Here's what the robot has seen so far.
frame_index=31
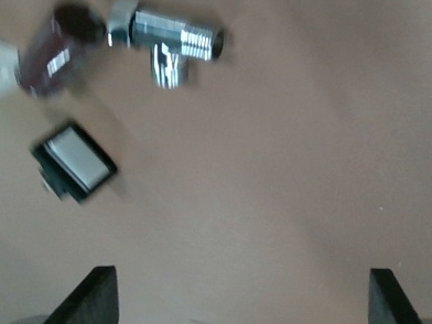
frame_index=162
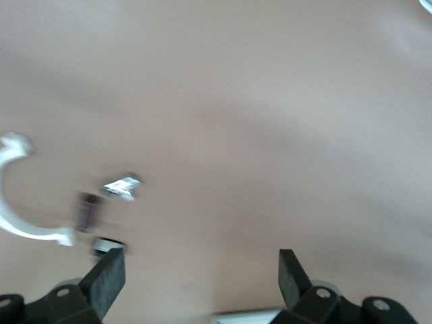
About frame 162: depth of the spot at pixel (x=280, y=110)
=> 441 mm from the camera.
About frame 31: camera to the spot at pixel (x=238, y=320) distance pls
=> It's roughly 356 mm from the lens.
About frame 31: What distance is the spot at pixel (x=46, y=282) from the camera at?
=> 468 mm from the camera.
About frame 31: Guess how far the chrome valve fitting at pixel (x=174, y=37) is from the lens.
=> Somewhere near 210 mm.
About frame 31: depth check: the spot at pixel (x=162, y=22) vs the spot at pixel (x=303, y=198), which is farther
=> Looks like the spot at pixel (x=303, y=198).
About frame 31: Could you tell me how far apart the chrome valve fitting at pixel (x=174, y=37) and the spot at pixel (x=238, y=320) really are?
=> They're about 242 mm apart.
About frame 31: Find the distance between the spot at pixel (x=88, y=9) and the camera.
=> Roughly 246 mm from the viewpoint.
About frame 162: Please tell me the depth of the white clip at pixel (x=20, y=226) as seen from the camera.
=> About 439 mm from the camera.
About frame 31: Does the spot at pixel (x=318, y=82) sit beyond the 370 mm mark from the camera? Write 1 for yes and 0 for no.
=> 0
